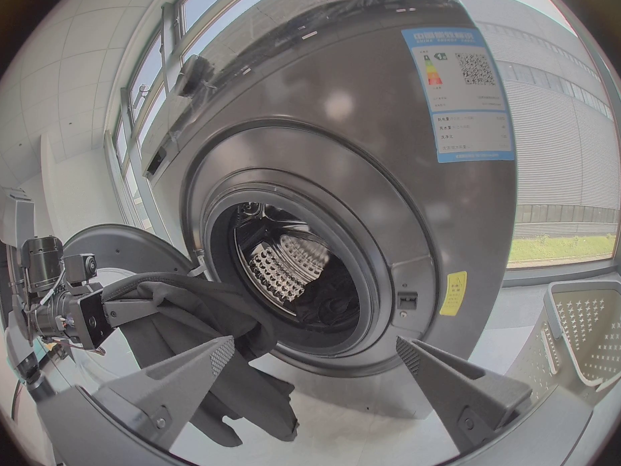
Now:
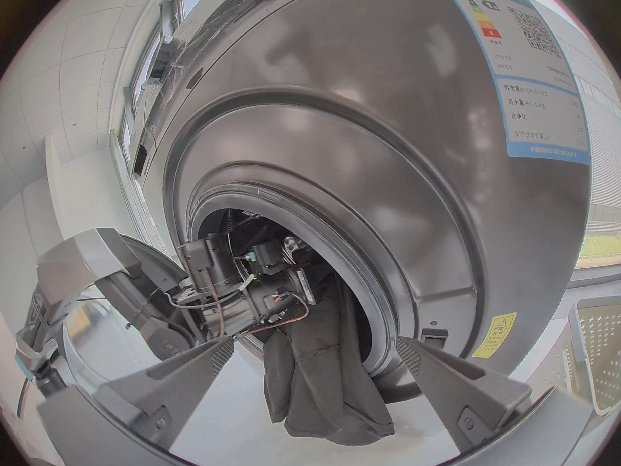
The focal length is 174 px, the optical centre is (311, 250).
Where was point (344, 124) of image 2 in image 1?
[334, 145]
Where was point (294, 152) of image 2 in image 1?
[300, 162]
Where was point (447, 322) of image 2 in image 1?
[415, 284]
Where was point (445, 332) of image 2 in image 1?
[415, 294]
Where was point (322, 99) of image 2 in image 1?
[320, 128]
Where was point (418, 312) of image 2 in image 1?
[393, 277]
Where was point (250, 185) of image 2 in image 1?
[267, 184]
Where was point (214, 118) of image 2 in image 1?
[238, 132]
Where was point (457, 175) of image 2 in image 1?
[406, 176]
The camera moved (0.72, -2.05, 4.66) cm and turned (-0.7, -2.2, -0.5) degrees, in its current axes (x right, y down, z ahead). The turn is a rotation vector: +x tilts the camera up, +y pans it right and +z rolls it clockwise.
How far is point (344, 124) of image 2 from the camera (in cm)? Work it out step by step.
Match in image 1: (334, 145)
Lens distortion: too large to triangulate
Depth by eye ~ 7.4 cm
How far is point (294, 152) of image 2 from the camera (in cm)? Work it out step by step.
Match in image 1: (300, 162)
Lens distortion: too large to triangulate
Depth by eye ~ 9.7 cm
